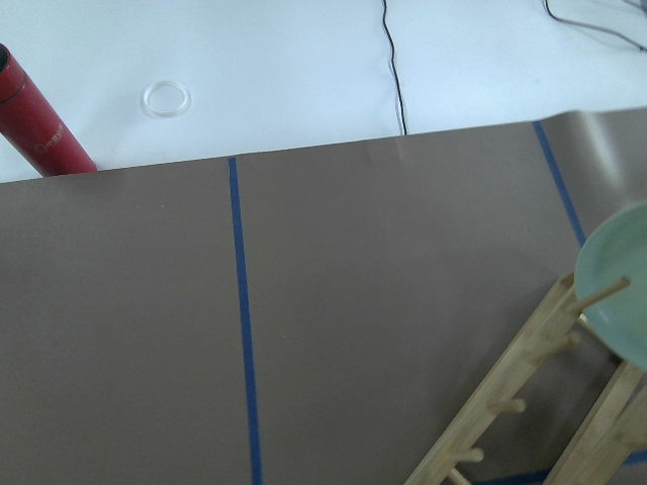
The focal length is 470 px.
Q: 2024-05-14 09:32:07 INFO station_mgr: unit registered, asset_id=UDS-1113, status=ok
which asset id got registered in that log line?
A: The registered asset id is UDS-1113.
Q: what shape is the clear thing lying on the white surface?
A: It's a round ring.
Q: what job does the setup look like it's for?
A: It looks like placing a plate into, or taking it out of, a wooden dish rack.
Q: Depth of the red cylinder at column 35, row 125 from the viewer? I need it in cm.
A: approximately 53 cm
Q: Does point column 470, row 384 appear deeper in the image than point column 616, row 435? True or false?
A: true
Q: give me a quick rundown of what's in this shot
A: A wooden rack with pegs holds a pale green plate on a brown surface marked with blue tape, with a red cylinder, a clear ring and thin dark cables on the white area behind.
